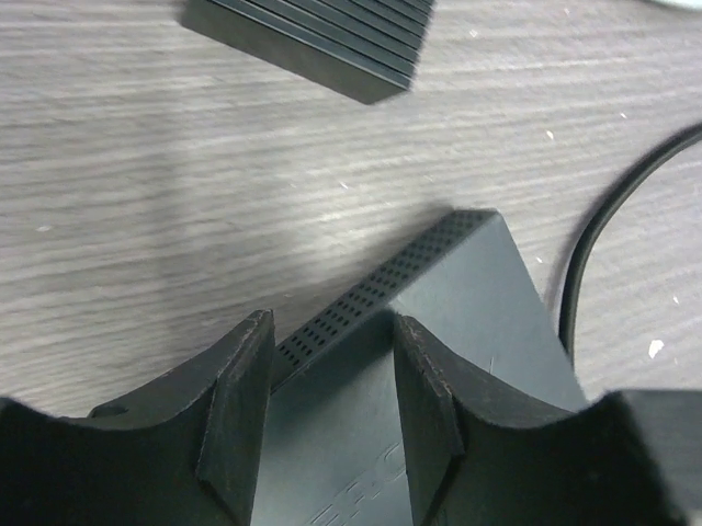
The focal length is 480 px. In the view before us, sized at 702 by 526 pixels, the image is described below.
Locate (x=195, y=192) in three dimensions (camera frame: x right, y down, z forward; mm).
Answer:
(-48, -22, 145)

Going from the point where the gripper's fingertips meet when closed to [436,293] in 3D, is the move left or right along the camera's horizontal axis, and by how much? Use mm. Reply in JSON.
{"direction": "right", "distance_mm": 34}

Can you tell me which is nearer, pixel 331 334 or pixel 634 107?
pixel 331 334

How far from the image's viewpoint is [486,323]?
6.47 inches

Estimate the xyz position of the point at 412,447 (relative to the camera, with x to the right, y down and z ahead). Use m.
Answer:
(0.014, 0.042, 0.108)

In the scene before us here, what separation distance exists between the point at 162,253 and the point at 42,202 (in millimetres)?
35

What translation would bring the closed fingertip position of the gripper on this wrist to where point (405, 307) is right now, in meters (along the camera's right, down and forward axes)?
(0.023, -0.005, 0.001)

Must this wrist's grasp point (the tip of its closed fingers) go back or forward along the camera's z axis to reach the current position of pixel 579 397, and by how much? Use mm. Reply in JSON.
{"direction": "forward", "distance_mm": 39}

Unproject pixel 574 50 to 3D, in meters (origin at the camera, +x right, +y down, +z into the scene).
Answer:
(0.093, -0.089, 0.199)

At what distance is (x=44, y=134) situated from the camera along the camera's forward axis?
0.416 ft

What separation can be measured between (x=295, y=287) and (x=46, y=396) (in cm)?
8.1

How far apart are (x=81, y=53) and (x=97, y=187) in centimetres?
3.7

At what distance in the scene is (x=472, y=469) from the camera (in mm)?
62

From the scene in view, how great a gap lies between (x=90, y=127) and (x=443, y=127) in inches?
4.66

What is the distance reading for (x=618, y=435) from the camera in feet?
0.118

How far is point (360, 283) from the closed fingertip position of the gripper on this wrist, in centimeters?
2.5

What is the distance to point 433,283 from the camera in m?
0.154

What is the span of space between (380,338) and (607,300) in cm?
13.7

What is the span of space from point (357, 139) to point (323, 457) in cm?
10.5

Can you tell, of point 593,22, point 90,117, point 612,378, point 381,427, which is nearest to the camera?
point 90,117

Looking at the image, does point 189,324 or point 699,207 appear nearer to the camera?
point 189,324

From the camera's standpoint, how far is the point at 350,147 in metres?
0.164

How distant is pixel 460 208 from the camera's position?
0.185m

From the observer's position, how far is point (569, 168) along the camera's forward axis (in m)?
0.206

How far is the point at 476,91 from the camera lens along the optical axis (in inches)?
7.15

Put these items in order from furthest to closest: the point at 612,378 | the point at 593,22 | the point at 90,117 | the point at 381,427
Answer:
the point at 612,378, the point at 593,22, the point at 381,427, the point at 90,117

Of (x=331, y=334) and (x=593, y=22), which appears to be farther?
(x=593, y=22)
